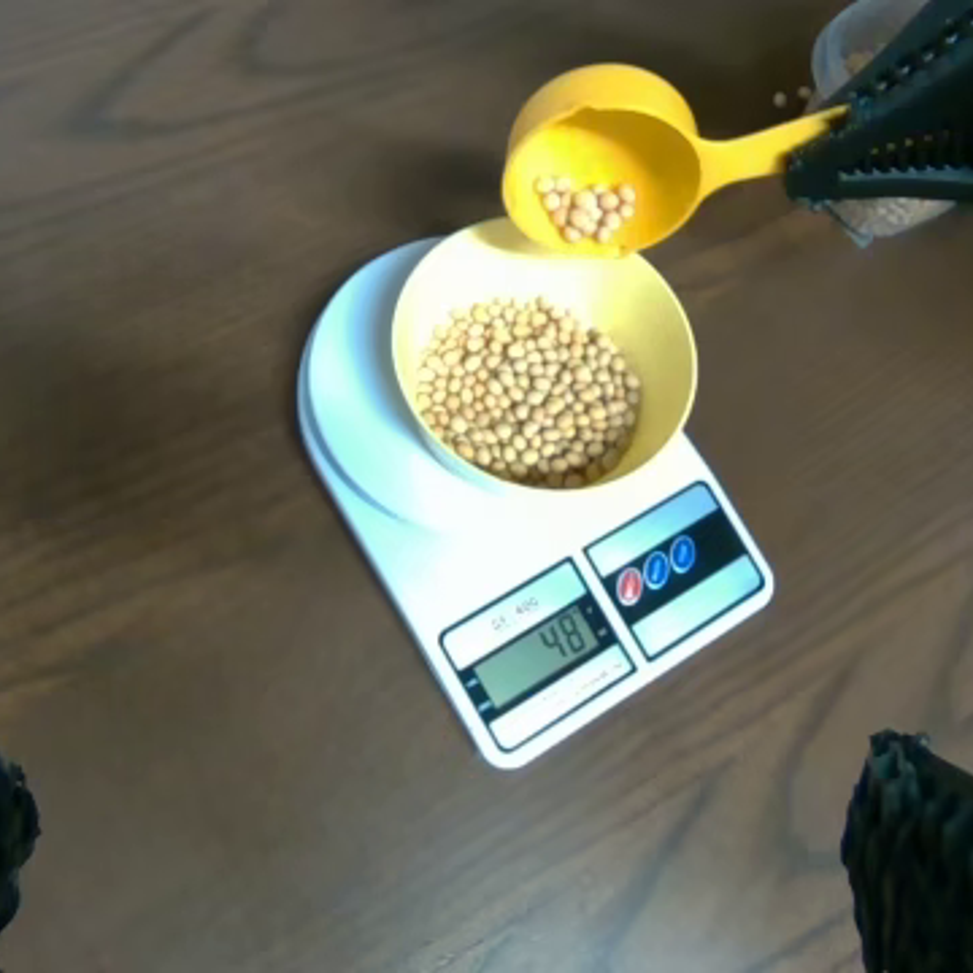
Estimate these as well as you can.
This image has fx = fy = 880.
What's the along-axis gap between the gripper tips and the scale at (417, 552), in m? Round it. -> 0.25 meters
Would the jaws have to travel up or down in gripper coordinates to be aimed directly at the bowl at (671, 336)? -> down
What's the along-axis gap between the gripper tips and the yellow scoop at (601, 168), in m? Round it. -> 0.24 meters
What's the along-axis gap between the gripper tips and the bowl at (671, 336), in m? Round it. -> 0.28 meters
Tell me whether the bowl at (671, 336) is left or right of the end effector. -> right
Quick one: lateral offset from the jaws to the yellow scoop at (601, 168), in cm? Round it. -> 5 centimeters right
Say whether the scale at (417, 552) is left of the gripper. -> yes
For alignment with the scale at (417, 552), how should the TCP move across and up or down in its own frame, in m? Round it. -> 0.01 meters left, 0.11 meters down
